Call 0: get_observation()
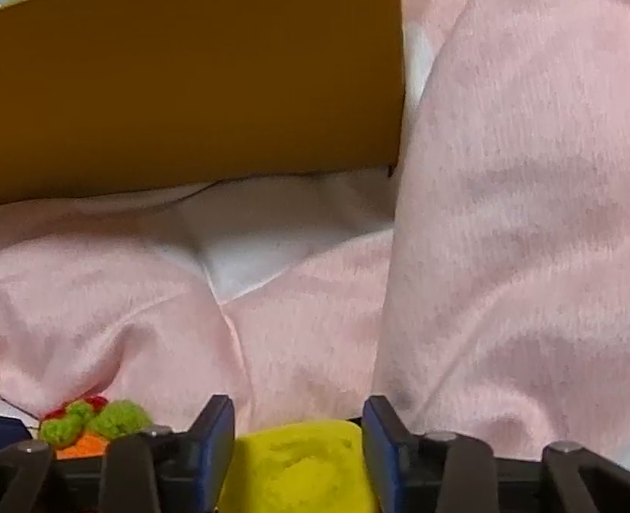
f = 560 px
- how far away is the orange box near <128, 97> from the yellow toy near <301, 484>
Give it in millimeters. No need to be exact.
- about 155 mm
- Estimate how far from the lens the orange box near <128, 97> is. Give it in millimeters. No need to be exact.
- about 209 mm
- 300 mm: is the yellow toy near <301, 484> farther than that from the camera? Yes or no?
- no
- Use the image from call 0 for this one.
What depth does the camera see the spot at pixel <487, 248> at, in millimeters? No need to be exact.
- about 158 mm
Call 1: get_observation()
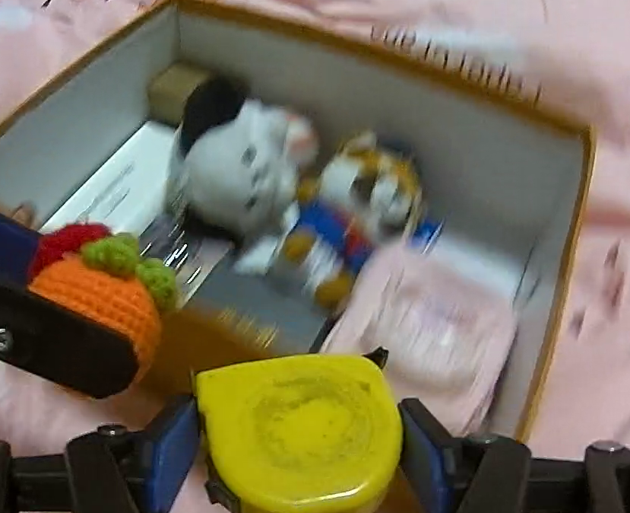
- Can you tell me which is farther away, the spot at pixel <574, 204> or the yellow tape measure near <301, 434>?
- the spot at pixel <574, 204>
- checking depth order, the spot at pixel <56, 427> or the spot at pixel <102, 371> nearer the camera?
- the spot at pixel <102, 371>
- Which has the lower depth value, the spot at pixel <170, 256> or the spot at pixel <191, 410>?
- the spot at pixel <191, 410>
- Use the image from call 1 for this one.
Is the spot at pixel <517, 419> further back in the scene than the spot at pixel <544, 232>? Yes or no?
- no
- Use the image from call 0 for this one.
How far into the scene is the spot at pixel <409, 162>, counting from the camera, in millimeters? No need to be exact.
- about 184 mm
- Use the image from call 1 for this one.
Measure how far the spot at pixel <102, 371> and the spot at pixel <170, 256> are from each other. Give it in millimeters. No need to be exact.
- about 203 mm
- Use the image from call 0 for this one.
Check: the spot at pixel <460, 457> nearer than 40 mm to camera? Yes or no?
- no
